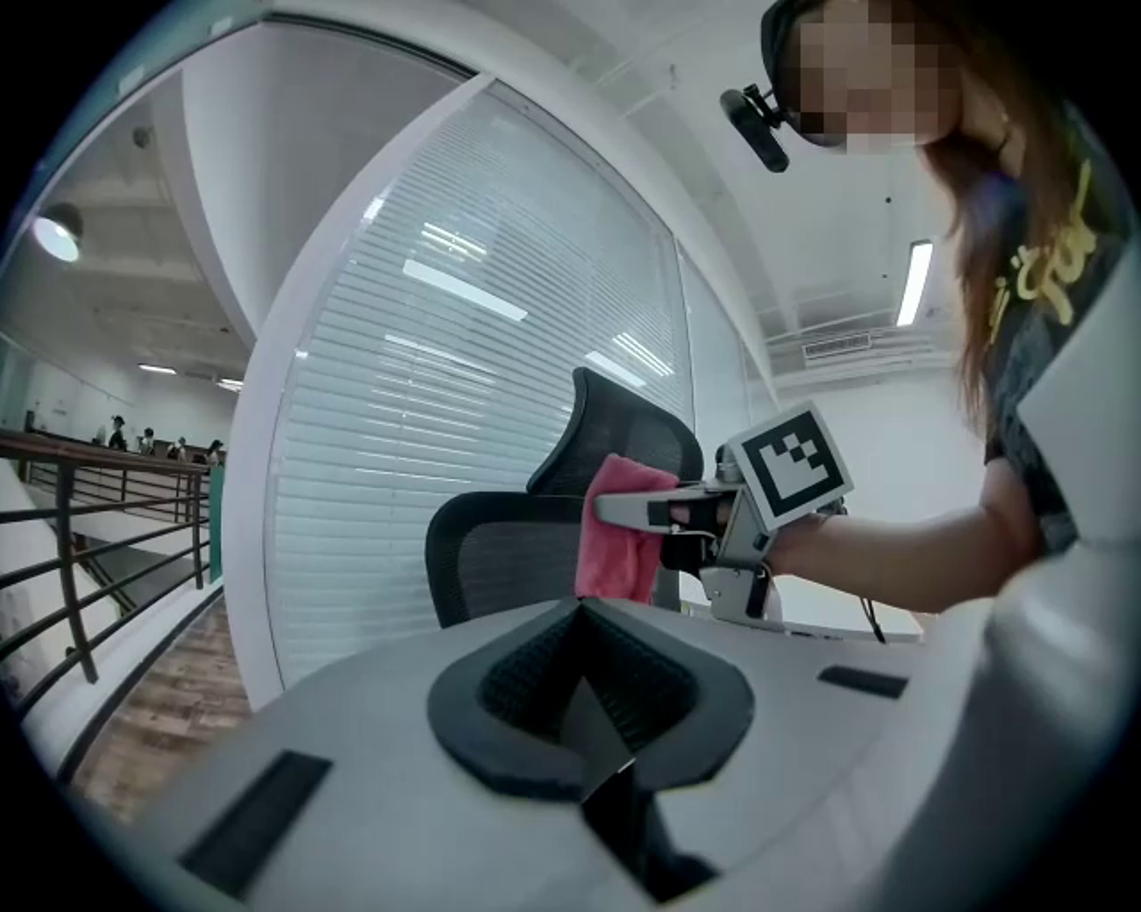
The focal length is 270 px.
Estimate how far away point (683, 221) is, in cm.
130.3
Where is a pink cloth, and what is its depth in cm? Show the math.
Location: (615, 535)
Edges: (582, 522), (662, 540)
Span in the image = √((662 − 582)² + (540 − 522)²) = 82 px
True span ≈ 7.3 cm
Distance = focal length × true span ÷ span in the image = 270 × 7.3 ÷ 82 = 24.0 cm
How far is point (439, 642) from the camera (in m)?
0.070
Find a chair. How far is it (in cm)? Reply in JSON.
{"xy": [510, 553], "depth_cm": 32.5}
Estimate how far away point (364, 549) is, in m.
0.283
